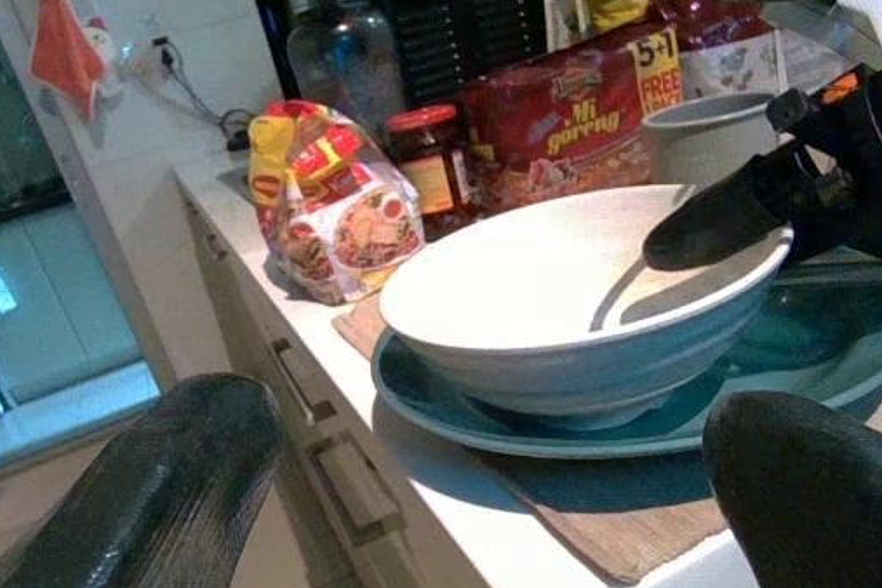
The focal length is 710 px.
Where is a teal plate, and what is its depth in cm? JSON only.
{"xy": [818, 343], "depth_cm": 27.5}
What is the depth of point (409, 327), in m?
0.276
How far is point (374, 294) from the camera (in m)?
0.490
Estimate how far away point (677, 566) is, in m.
0.211
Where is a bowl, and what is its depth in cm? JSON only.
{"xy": [536, 305], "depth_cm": 33.0}
